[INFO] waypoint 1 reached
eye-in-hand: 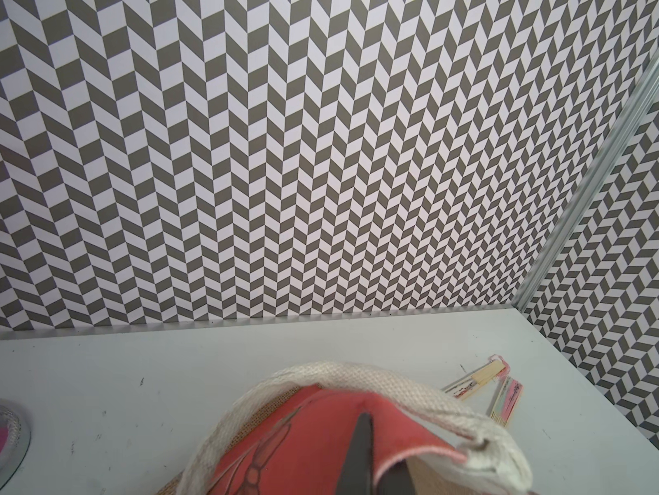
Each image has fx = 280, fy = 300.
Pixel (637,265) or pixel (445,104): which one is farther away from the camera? Pixel (637,265).
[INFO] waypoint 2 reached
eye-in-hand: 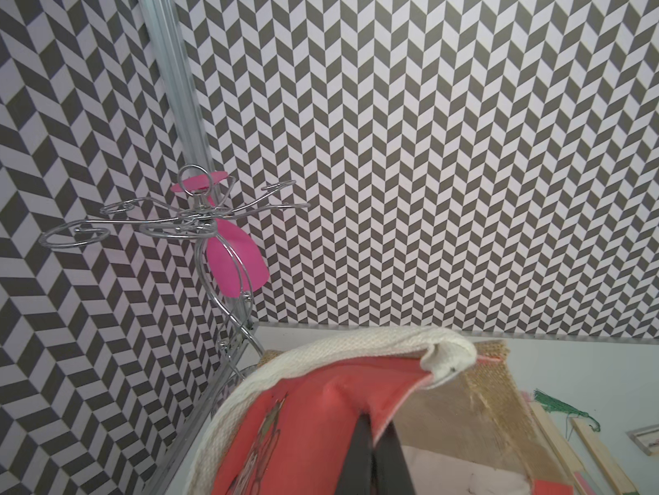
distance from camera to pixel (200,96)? ~47.0 cm.
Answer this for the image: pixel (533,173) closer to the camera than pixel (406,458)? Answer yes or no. No.
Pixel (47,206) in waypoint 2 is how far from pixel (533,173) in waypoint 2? ~65.0 cm.
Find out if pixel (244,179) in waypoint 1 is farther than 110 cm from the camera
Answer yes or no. No.
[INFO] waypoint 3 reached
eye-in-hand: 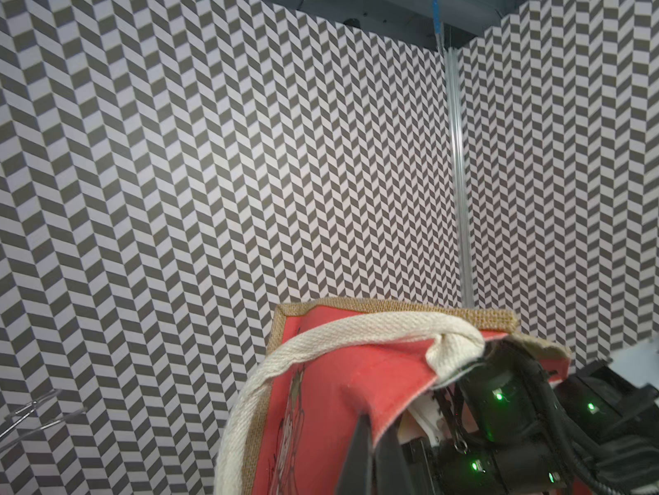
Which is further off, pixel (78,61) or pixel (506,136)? Pixel (506,136).
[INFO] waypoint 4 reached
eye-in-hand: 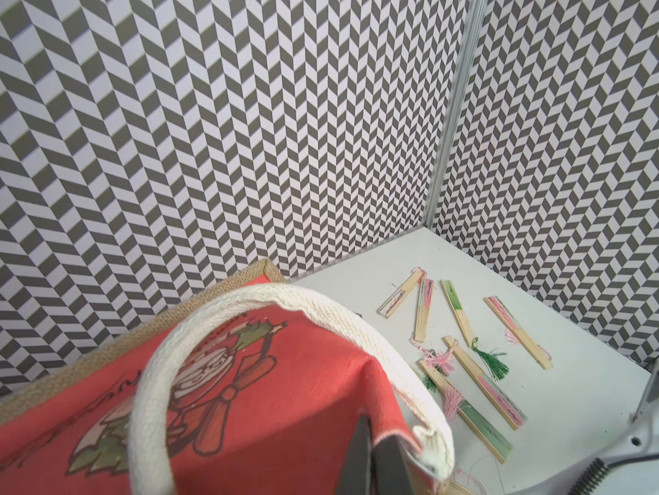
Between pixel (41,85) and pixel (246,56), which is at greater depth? Pixel (246,56).
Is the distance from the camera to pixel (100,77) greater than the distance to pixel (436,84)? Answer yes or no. No.
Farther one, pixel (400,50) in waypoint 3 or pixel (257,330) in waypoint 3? Pixel (400,50) in waypoint 3.
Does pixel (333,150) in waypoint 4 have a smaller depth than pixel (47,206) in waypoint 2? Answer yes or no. No.
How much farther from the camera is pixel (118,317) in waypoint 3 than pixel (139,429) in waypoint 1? 12.6 cm.
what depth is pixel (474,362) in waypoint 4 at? ~54.8 cm.
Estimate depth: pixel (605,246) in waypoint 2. ~46.6 cm.
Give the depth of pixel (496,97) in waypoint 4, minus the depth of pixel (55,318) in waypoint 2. 39.6 cm.
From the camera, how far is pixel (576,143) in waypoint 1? ~55.3 cm.
